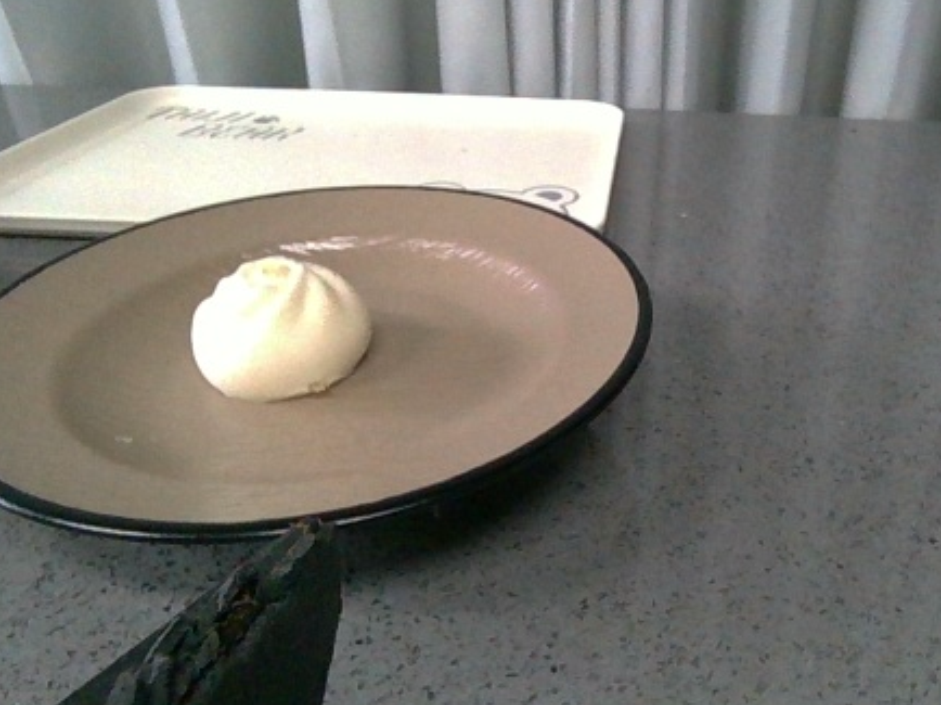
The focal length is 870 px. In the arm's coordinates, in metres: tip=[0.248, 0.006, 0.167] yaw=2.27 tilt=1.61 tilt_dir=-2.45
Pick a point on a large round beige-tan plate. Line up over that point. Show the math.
Large round beige-tan plate: pixel (72, 408)
Where the gripper would land: below the picture
Offset right in the picture ≈ -0.168 m
Offset up in the picture ≈ 0.142 m
Picture right, in the arm's axes = (cos(yaw), sin(yaw)) = (cos(2.27), sin(2.27)) = (-0.644, 0.765)
Picture up, in the arm's axes = (-sin(yaw), cos(yaw)) = (-0.765, -0.644)
Move = offset right × picture right + offset up × picture up = -0.168 × (-0.644, 0.765) + 0.142 × (-0.765, -0.644) = (0.000, -0.220) m
Target = tip + move = (0.248, 0.006) + (0.000, -0.220) = (0.248, -0.214) m
Distance to move = √(0.000² + (-0.220)²) = 0.220 m
Already lined up (within 0.02 m)? 0.220 ≥ 0.02, so no
